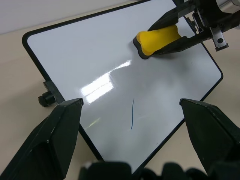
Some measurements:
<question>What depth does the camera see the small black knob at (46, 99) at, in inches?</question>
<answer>5.5 inches</answer>
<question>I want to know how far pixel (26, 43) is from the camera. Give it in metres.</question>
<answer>0.152 metres</answer>
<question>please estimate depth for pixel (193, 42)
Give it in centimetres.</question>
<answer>19.8 centimetres</answer>
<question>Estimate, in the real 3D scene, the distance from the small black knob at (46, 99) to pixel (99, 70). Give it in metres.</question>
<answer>0.067 metres</answer>
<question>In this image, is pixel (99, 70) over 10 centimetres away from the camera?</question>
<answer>yep</answer>
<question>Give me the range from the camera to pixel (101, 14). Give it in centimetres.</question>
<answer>20.2 centimetres</answer>
